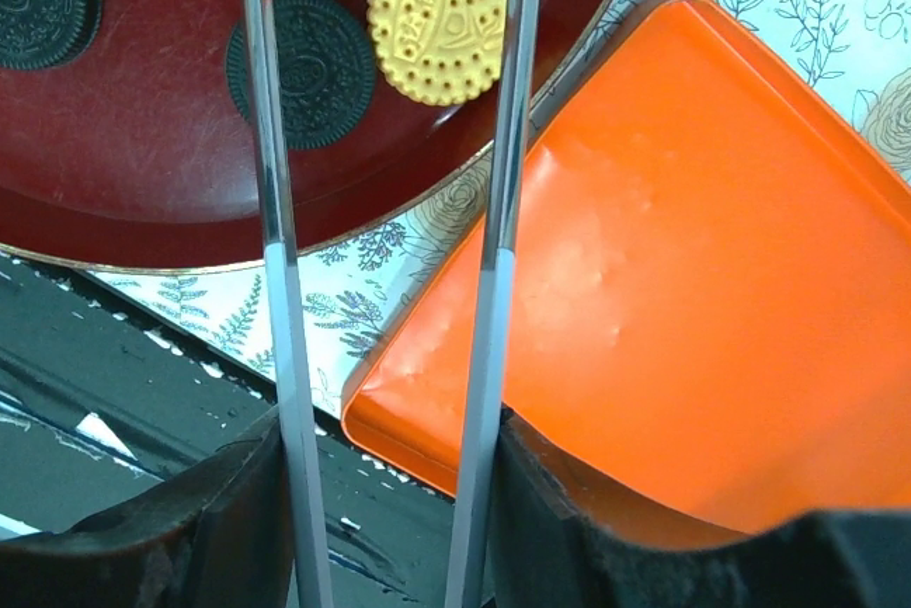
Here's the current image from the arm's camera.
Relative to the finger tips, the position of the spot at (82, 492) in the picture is lower.
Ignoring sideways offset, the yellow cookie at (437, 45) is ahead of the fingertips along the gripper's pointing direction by 106 mm.
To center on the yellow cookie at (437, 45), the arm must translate right.
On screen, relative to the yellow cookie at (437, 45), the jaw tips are lower.
